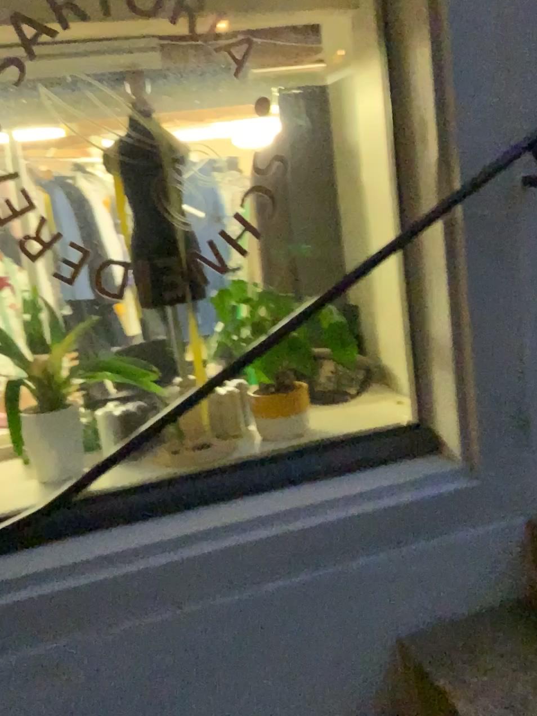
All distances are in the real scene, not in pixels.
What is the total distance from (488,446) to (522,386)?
0.14m

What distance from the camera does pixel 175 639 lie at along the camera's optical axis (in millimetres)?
1667

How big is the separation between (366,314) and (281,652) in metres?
0.92

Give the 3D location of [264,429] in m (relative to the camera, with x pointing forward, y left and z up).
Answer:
(2.05, 0.01, -0.16)

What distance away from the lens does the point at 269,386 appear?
2.07 meters

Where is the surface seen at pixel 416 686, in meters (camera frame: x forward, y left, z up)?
(1.77, -0.29, -0.65)

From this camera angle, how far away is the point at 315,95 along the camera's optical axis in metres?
2.66

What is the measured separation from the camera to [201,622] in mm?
1679

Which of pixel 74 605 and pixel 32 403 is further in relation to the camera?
pixel 32 403

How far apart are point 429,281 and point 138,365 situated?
0.70 meters

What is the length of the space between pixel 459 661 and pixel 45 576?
0.79m

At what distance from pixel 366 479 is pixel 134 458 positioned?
0.51 meters

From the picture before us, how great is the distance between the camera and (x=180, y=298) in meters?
1.83

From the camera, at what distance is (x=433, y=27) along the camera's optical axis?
1676 millimetres

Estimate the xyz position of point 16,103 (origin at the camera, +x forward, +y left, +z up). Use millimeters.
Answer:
(2622, 728, 734)

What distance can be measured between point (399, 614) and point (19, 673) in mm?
727

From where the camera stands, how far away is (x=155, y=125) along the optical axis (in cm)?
182

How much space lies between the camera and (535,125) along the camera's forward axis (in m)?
1.72

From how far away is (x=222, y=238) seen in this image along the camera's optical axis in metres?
1.79
